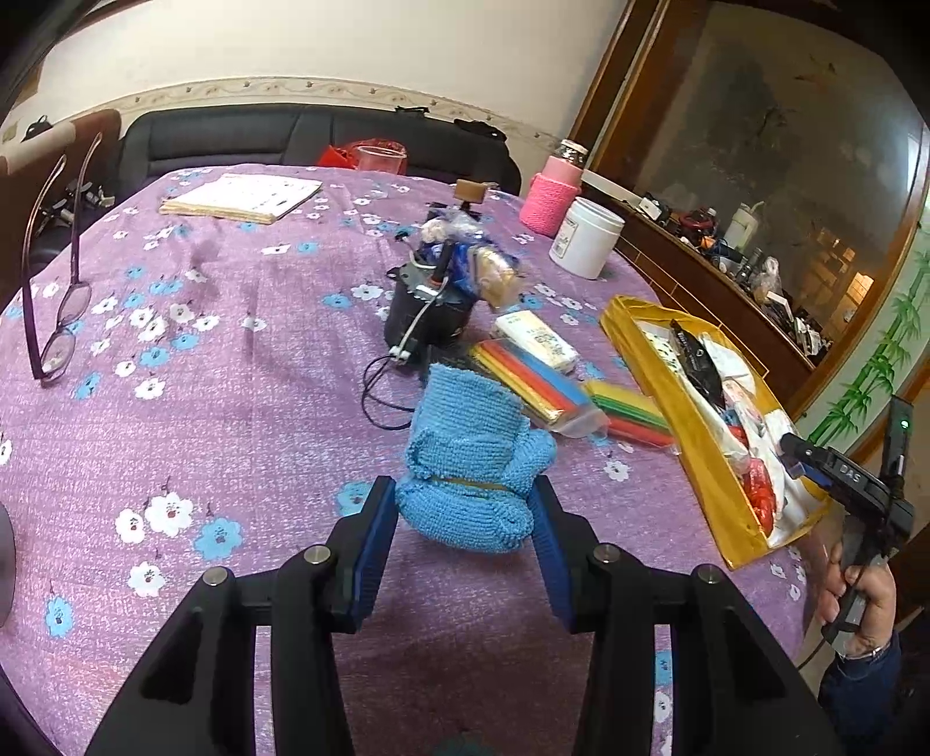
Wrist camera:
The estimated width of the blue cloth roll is 41 mm.
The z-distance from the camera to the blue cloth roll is 106 mm.
